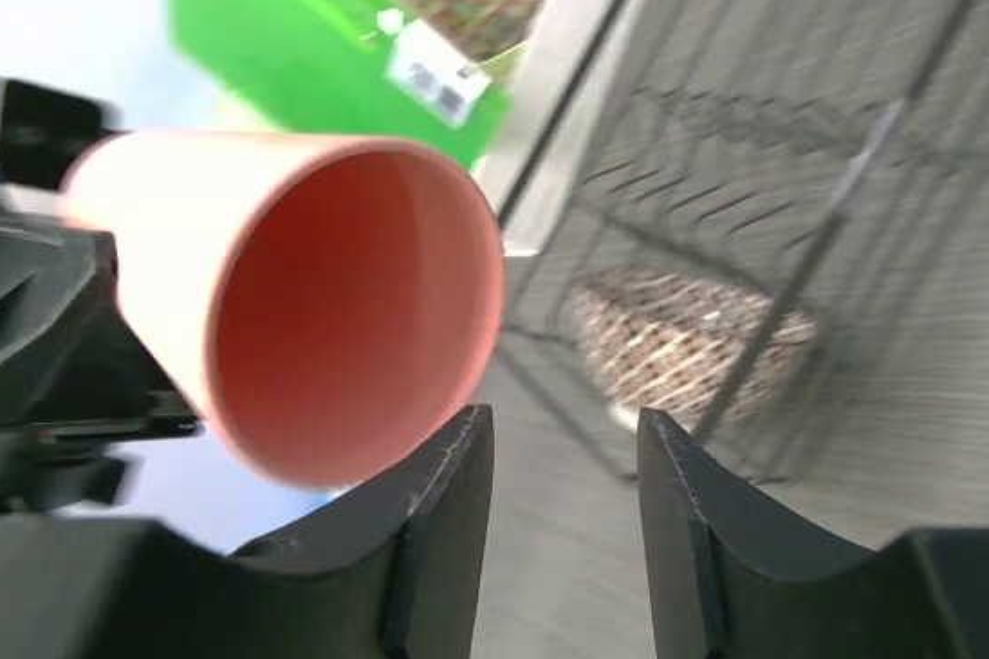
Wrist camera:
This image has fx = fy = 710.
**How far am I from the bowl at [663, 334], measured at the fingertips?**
approximately 14 centimeters

